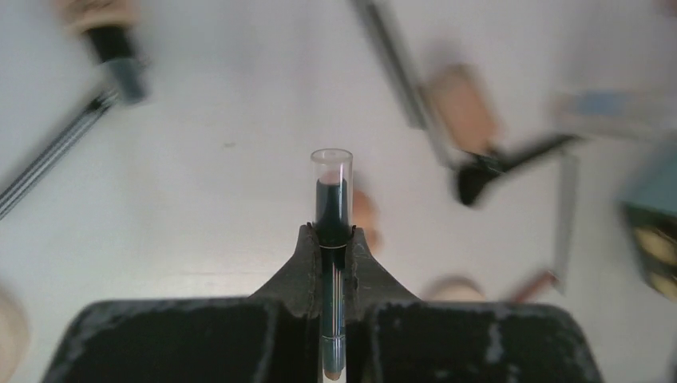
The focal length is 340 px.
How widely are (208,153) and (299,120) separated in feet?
0.226

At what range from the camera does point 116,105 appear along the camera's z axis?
0.213 m

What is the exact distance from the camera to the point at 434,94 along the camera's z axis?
265 mm

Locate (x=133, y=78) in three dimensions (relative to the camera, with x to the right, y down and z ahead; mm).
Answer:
(-117, -65, 193)

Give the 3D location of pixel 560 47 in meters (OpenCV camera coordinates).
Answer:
(0.213, -0.140, 0.328)

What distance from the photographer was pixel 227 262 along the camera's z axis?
0.260 m

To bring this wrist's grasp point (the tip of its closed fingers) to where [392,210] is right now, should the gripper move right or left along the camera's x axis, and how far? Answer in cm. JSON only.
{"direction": "right", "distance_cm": 4.7}

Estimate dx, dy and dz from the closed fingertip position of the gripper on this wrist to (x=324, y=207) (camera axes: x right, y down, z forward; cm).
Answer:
(-0.4, -1.2, -2.4)

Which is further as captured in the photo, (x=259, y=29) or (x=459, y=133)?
(x=459, y=133)

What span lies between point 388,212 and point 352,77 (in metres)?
0.117

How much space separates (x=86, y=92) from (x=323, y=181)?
179 millimetres

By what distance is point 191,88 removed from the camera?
226 millimetres

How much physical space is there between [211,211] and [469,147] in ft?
0.684

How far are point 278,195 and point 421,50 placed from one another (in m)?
0.165

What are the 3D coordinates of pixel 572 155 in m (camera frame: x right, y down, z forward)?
(0.248, -0.040, 0.364)

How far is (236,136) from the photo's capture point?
243mm

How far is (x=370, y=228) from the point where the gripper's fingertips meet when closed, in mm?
116

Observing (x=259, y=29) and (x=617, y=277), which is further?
(x=617, y=277)

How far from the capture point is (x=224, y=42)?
0.745 ft

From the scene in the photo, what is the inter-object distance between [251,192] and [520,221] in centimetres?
27.6

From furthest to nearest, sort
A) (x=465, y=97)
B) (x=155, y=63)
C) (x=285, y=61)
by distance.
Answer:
(x=465, y=97) → (x=285, y=61) → (x=155, y=63)

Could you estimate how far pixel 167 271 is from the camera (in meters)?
0.246

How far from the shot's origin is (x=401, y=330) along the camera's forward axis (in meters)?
0.032

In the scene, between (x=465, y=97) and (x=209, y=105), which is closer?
(x=209, y=105)

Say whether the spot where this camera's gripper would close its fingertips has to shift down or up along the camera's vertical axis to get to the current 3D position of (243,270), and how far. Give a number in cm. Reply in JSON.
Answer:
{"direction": "down", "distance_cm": 4.2}

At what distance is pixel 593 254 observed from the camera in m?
0.414

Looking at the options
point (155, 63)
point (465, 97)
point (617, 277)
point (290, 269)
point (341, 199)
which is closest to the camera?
point (290, 269)
